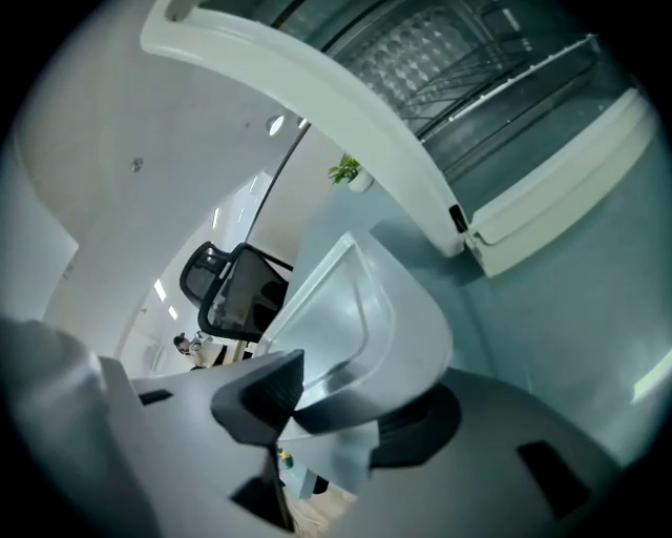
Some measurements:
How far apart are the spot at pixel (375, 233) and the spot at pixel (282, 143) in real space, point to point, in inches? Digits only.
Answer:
217.5
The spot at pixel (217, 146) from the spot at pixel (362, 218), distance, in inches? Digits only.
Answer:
159.4
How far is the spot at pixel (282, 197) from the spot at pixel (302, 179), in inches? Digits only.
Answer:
5.3
